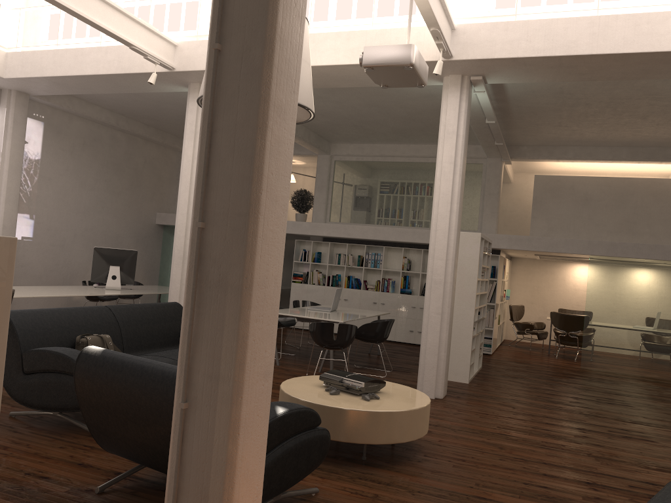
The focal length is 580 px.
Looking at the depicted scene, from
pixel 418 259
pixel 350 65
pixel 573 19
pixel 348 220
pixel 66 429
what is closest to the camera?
pixel 66 429

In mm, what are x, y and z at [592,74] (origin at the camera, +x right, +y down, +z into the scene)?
(3753, -2577, 8480)

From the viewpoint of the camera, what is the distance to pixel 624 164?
15944 mm

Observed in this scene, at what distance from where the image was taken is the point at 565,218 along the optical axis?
14.8 metres

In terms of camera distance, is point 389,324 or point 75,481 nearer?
point 75,481

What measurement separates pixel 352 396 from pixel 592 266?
9.65 metres

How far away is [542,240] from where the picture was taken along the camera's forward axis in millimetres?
13632

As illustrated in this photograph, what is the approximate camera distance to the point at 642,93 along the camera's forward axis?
1008 cm

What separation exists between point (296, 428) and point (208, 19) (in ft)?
29.7

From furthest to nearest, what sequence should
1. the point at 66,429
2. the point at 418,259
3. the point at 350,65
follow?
the point at 418,259
the point at 350,65
the point at 66,429

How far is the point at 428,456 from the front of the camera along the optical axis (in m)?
6.06

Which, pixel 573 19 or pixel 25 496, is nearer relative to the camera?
pixel 25 496

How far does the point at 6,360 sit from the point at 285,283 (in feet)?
50.3

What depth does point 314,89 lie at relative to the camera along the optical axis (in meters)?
11.5

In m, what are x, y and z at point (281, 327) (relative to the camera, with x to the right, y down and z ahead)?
(-1.05, 1.49, 11.31)

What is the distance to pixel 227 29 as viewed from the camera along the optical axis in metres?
3.09

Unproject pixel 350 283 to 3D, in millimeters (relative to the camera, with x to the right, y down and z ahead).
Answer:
(417, 861, 15744)

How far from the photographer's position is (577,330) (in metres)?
14.6

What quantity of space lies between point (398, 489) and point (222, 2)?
412 cm

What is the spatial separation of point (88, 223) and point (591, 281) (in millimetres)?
12546

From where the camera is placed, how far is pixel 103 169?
15398 mm

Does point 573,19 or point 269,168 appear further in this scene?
point 573,19

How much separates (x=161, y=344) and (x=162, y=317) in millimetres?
399
